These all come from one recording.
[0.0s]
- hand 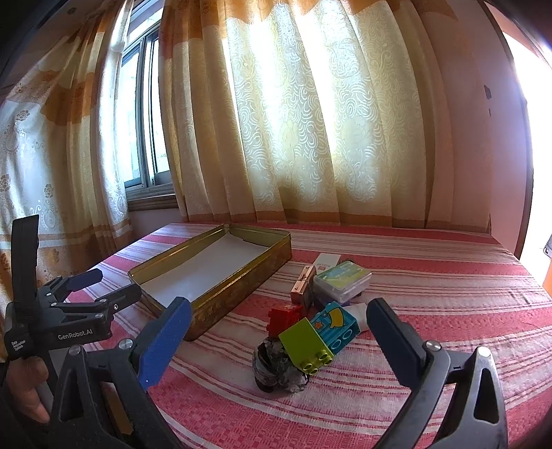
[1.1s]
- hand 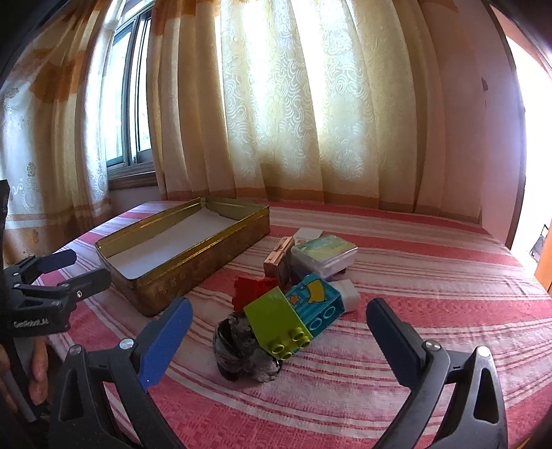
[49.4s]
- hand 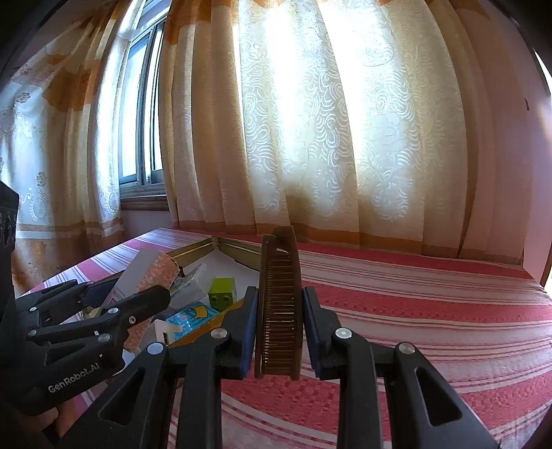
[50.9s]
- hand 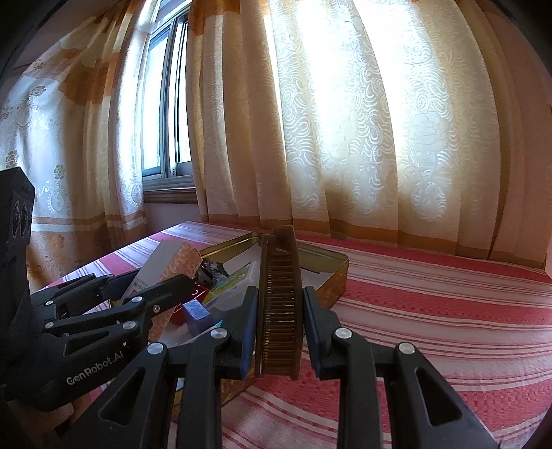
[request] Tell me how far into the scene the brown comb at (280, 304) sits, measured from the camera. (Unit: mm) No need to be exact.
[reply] It's 111 mm away.
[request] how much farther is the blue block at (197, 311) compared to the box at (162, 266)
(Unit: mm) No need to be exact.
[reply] About 65 mm further away.
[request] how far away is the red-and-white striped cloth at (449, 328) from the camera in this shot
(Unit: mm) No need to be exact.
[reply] 185 mm or so.
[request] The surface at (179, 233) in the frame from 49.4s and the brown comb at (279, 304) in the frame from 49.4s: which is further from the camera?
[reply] I think the surface at (179, 233) in the frame from 49.4s.
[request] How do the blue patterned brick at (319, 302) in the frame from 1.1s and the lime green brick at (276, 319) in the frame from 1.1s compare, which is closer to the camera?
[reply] The lime green brick is closer to the camera.
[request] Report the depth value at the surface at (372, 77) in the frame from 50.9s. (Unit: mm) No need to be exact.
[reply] 297 mm from the camera.
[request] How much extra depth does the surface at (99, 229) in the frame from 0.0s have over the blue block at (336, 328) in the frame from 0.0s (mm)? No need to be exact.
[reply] The gap is 677 mm.
